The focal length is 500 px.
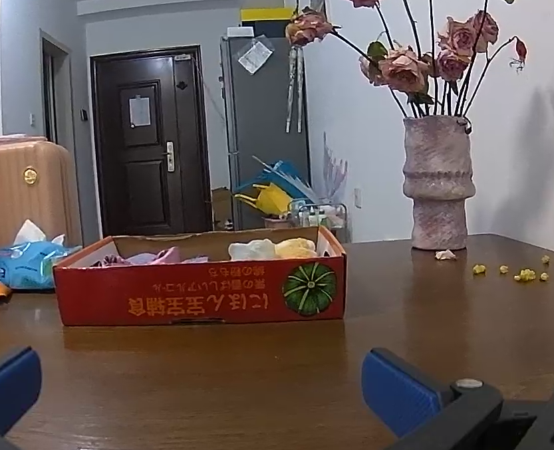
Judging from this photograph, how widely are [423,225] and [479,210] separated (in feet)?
1.091

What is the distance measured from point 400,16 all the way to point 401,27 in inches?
1.42

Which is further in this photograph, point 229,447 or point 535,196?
point 535,196

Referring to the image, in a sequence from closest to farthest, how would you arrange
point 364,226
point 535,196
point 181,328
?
point 181,328, point 535,196, point 364,226

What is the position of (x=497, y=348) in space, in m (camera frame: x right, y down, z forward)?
(0.210, 0.112, 0.421)

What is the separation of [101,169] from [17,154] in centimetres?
441.1

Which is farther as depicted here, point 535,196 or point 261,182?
point 261,182

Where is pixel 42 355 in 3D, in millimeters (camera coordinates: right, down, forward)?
(-229, 131, 439)

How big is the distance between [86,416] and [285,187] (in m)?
2.730

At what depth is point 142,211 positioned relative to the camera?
5.046 metres

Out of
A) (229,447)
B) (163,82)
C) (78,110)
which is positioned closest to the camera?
(229,447)

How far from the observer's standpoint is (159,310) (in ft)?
1.734

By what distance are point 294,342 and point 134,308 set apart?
18.6 cm

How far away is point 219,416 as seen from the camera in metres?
0.333

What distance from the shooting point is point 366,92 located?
6.517ft

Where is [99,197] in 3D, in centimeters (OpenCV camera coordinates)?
(-185.4, -30.0, 495.9)

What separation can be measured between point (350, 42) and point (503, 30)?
1289mm

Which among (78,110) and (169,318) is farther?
(78,110)

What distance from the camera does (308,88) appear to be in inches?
129.79

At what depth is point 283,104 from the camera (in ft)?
11.083

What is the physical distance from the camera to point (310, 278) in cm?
52.7

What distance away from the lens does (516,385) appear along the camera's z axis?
34.5 cm

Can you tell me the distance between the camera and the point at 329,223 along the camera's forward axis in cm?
235.3
